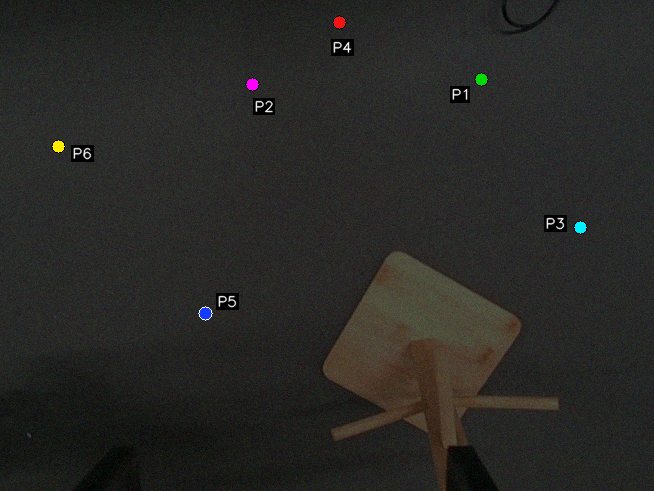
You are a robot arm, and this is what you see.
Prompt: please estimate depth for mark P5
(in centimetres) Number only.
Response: 57.9

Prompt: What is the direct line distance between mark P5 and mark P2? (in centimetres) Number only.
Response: 24.9

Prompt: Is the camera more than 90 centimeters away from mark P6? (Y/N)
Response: N

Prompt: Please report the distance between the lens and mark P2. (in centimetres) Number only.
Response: 53.9

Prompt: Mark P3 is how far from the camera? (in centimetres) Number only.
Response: 53.9

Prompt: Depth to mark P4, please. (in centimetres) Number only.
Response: 52.6

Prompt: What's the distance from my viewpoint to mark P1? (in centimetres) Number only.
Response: 52.5

